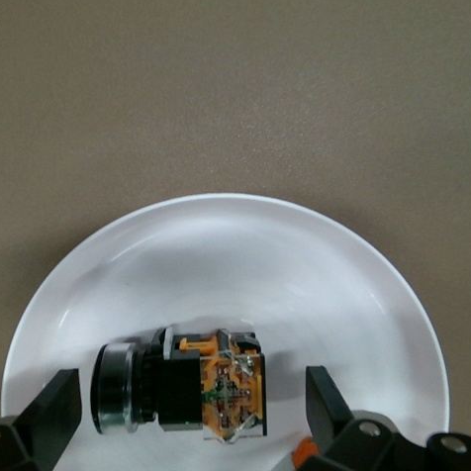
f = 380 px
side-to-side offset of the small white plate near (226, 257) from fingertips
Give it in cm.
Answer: Right 1.4 centimetres.
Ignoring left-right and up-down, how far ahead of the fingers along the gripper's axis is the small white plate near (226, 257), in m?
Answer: 0.007 metres.
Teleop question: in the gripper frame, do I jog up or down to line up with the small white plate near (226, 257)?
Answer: Up.
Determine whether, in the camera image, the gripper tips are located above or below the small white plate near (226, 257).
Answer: Below.
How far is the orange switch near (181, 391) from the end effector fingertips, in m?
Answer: 0.019 metres.
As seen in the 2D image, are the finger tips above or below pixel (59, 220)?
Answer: Below.
